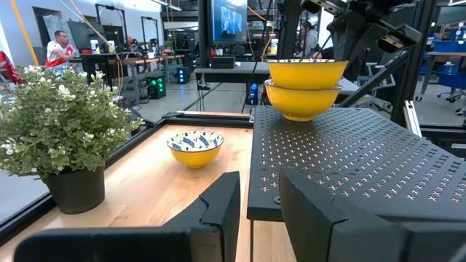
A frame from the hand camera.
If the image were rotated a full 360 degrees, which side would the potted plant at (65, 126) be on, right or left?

left

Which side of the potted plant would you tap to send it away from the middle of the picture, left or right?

right

